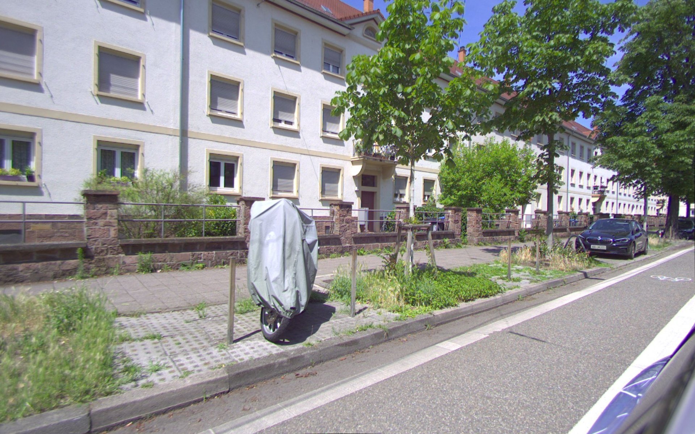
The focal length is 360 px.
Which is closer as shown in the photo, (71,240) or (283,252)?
(283,252)

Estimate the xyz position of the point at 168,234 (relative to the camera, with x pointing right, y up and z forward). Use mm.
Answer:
(-4096, -482, 8447)

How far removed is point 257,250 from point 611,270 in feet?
35.4

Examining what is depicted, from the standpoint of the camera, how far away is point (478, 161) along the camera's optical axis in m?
21.7

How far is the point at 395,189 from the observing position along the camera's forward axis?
69.5ft

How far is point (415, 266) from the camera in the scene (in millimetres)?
7713

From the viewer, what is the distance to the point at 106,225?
690cm

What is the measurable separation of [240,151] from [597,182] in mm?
47609

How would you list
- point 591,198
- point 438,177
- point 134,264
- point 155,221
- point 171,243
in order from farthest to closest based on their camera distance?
point 591,198
point 438,177
point 155,221
point 171,243
point 134,264

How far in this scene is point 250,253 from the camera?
4.07 meters

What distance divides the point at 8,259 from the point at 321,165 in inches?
501

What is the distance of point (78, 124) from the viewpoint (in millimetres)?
11370

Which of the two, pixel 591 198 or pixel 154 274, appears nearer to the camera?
pixel 154 274

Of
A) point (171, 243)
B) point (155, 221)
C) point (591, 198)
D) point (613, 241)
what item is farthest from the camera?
point (591, 198)

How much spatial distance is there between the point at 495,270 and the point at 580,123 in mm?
54427

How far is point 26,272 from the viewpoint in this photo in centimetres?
608

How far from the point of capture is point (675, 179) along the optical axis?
22.2 metres

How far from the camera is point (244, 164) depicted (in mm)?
14984

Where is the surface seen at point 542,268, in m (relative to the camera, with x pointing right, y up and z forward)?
(5.34, -1.43, 9.61)

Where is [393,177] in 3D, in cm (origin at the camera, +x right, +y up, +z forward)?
(292, 198, 2076)

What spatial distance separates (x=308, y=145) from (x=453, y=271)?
11.0 m

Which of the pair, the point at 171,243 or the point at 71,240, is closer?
the point at 71,240

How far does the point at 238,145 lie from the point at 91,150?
5015 millimetres
